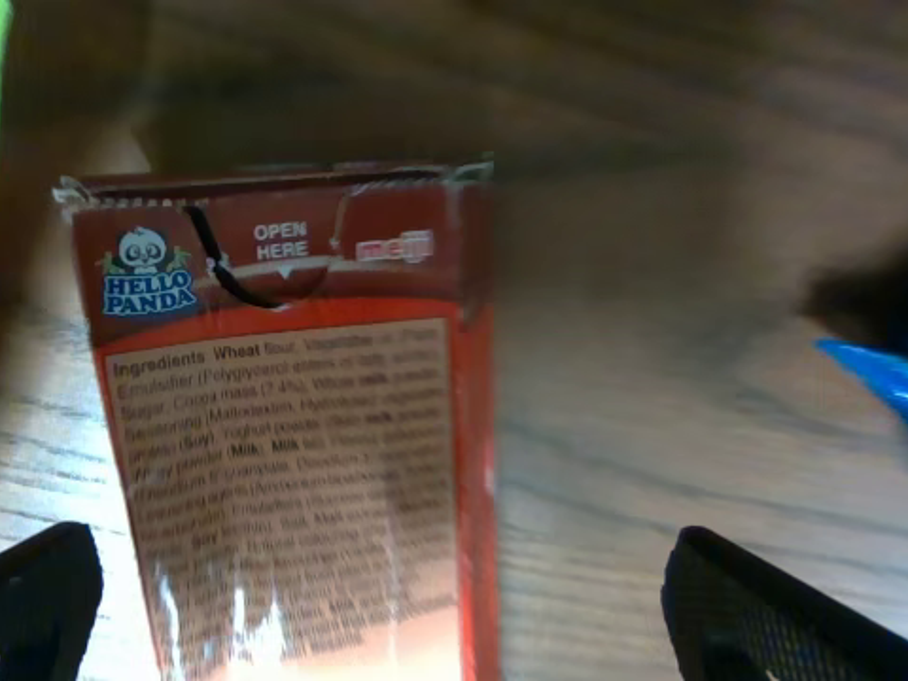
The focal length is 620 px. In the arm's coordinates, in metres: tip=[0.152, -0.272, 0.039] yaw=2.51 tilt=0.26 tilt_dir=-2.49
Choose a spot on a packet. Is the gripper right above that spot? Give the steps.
Packet: pixel (286, 290)
Going straight down, the gripper lands at: (370, 544)
Offset right in the picture: about -0.012 m
Offset up in the picture: about 0.041 m
Picture right, in the arm's axes = (cos(yaw), sin(yaw)) = (cos(2.51), sin(2.51)) = (-0.807, 0.590)
Picture up, in the arm's axes = (-sin(yaw), cos(yaw)) = (-0.590, -0.807)
Move = offset right * picture right + offset up * picture up = -0.012 * (-0.807, 0.590) + 0.041 * (-0.590, -0.807) = (-0.015, -0.040) m
Goal = tip + move = (0.152, -0.272) + (-0.015, -0.040) = (0.137, -0.312) m
Length of the move = sqrt((-0.015)^2 + (-0.040)^2) = 0.043 m
Lined up (within 0.02 m)? 0.043 >= 0.02, so no
